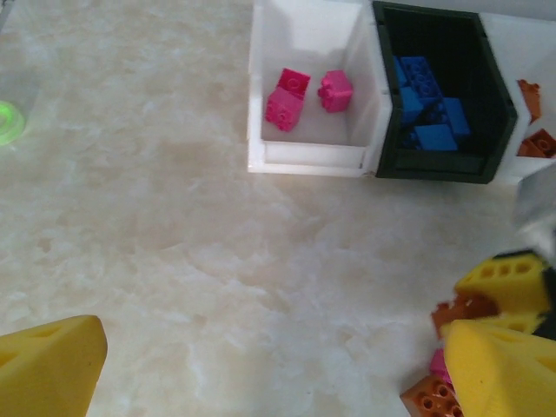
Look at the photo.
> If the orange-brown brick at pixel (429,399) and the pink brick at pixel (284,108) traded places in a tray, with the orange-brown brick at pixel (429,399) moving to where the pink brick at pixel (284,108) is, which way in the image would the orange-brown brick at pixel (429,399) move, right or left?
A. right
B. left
B
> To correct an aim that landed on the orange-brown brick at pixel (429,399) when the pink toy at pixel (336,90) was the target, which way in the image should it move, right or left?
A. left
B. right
A
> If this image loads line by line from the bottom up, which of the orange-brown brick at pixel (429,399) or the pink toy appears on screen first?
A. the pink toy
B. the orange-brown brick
B
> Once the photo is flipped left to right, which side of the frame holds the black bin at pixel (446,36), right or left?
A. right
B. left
B
